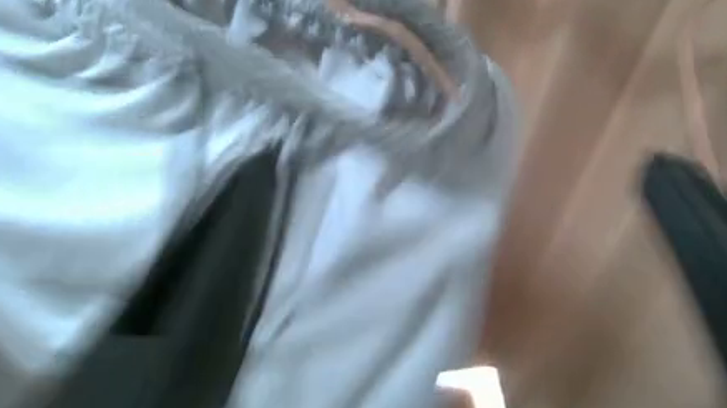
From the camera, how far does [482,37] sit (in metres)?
0.689

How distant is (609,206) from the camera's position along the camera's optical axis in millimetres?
721

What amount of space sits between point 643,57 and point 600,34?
57 millimetres

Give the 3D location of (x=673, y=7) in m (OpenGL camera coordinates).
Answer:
(0.338, 0.216, -0.545)

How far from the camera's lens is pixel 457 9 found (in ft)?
2.261

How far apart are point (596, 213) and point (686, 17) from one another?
0.967 ft

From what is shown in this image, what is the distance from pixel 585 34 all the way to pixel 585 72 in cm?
4.9

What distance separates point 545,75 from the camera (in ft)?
2.181

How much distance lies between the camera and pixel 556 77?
65.8cm

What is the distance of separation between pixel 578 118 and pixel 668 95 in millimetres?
114

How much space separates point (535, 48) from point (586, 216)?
0.260 m

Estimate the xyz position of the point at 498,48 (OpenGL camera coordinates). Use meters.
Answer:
(0.178, 0.205, -0.687)

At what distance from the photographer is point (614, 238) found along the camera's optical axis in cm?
74.2

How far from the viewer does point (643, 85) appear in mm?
606

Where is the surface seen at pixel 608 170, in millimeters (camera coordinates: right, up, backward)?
(331, 46, -693)

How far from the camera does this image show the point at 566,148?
70.8cm

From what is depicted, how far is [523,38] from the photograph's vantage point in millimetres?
657
